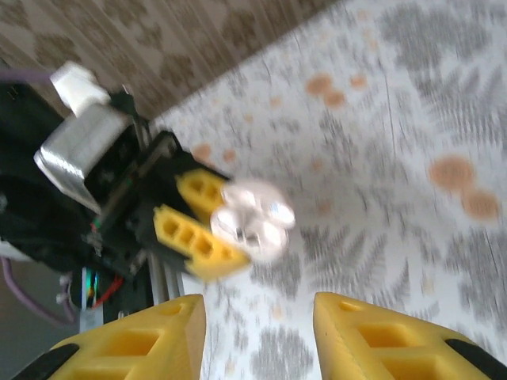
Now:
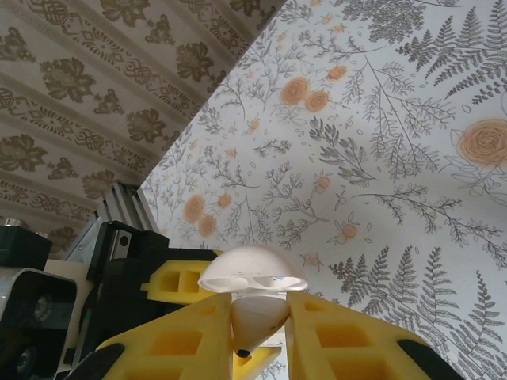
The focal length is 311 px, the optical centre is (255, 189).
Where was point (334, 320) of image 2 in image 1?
on the gripper
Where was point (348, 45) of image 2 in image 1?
[375, 61]
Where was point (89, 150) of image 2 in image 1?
[119, 72]
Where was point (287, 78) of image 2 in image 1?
[315, 70]
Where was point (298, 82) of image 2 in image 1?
[323, 77]
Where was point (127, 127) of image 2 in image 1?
[159, 64]
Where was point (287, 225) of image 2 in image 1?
hidden
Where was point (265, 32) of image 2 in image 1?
[309, 23]
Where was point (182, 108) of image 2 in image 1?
[213, 63]
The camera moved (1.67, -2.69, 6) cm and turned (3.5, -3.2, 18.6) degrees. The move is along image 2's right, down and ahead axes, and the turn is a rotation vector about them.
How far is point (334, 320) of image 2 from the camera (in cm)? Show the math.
Match in image 1: it moves with the camera, so can't triangulate
Estimated depth: about 7.2 cm
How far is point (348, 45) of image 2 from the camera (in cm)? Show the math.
Match in image 1: (375, 61)
Lens distortion: small
Corrected for the turn = (375, 61) rotated by (-3.5, 3.2, -18.6) degrees = (347, 46)
Disparity in x = 347 - 348 = -1 px, too small to triangulate
Estimated depth: about 36.0 cm
